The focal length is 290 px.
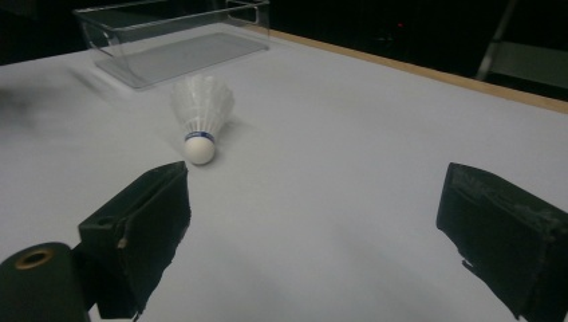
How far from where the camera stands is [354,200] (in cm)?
22.7

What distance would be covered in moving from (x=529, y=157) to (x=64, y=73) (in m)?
0.593

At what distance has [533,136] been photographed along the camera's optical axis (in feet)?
0.983

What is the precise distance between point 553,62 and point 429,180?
1.235 metres

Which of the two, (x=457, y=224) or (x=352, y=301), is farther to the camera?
(x=352, y=301)

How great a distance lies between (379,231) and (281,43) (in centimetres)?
43.8

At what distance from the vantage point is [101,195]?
0.229 m

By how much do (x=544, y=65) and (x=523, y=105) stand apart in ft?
3.367

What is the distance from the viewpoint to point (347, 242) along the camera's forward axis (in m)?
0.197

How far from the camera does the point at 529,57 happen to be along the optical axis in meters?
1.089

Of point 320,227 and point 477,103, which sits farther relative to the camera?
point 477,103

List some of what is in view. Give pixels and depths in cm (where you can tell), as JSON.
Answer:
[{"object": "clear plastic bin", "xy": [174, 43]}, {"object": "white shuttlecock", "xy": [200, 114], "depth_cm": 26.5}]

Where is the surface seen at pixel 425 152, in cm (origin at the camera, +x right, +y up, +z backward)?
(13.6, 0.8, -27.9)

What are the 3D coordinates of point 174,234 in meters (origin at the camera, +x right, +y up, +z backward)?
(-0.030, -0.021, -0.081)

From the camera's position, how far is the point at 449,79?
15.98 inches

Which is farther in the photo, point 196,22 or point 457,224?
point 196,22

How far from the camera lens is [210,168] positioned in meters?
0.258

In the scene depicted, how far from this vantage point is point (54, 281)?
5.3cm
